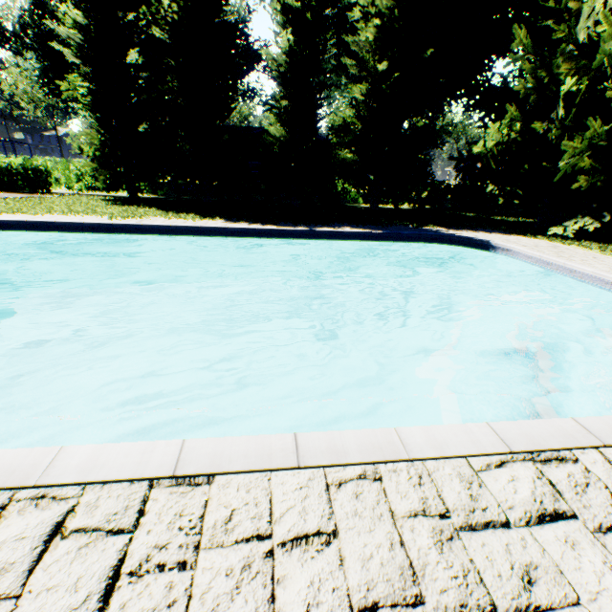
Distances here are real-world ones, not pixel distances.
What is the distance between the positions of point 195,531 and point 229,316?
8.52 m

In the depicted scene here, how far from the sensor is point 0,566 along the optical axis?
1569 mm

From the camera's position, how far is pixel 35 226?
10328mm

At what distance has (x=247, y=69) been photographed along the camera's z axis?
36.9m

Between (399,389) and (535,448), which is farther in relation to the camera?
(399,389)

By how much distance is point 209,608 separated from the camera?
4.80 feet

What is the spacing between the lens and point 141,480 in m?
2.03

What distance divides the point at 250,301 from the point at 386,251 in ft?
18.8

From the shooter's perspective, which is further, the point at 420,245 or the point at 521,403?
the point at 420,245

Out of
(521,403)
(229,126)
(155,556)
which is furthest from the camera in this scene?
(229,126)

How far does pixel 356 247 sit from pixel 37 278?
11.7 meters

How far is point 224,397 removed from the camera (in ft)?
21.0

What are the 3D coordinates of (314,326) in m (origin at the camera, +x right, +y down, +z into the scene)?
(0.25, 0.63, 9.32)

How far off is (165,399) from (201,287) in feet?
20.4

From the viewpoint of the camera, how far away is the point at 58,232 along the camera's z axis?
10492 mm

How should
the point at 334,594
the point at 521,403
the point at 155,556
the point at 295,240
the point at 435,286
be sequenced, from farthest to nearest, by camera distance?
the point at 435,286, the point at 295,240, the point at 521,403, the point at 155,556, the point at 334,594

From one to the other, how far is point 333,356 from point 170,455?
5.89 meters

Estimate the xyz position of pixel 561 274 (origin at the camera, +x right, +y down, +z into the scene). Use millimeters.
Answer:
(7354, -893, 8797)

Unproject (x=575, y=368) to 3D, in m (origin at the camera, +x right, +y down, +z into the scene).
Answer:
(5.27, 1.23, 5.99)

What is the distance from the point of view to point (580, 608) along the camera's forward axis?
154 centimetres

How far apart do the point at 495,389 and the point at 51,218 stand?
14.5 m

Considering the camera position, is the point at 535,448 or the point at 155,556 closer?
the point at 155,556

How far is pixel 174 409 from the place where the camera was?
239 inches
